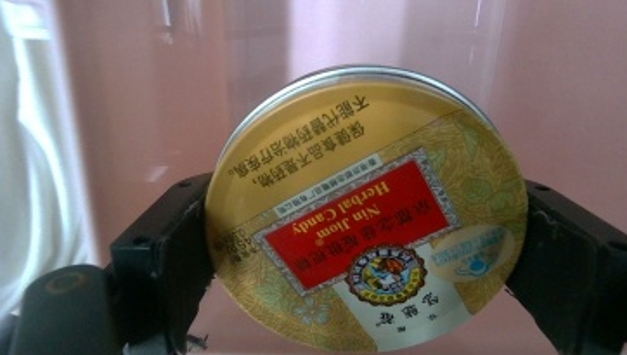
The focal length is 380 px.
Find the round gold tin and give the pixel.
[368, 210]
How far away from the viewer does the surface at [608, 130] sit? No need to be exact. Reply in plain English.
Looks like 21 centimeters.
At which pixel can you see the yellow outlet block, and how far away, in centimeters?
No yellow outlet block in view, so I can't say.
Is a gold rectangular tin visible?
Nope.
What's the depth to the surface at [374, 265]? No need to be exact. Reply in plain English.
Somewhere near 8 centimeters.
